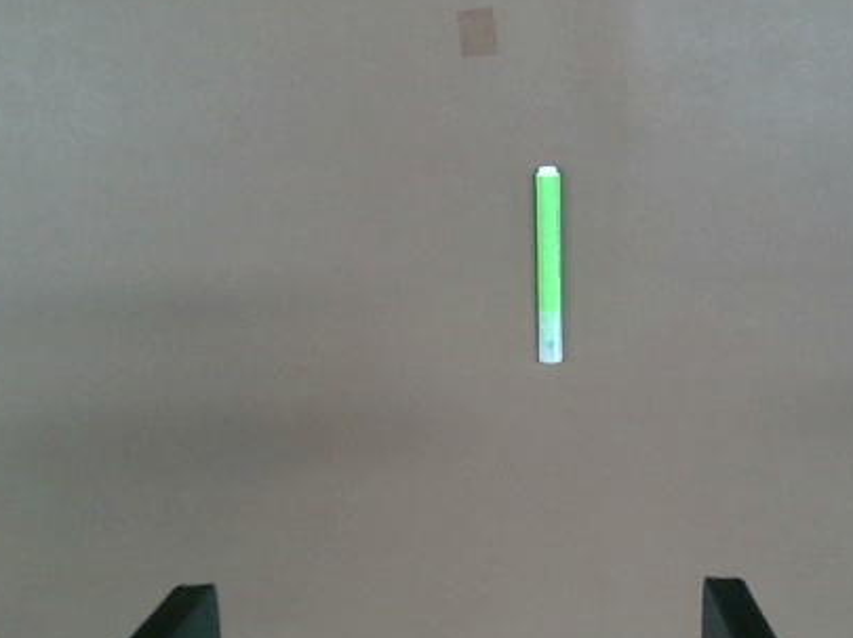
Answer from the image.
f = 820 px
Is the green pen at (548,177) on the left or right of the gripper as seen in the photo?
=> To line up with the green pen, the gripper must shift right.
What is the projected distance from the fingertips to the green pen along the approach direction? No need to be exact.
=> The forward distance from the fingertips along the gripper's axis to the green pen is 39 cm.
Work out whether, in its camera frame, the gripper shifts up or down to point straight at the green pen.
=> The gripper, to aim squarely at the green pen, must move in the image up.
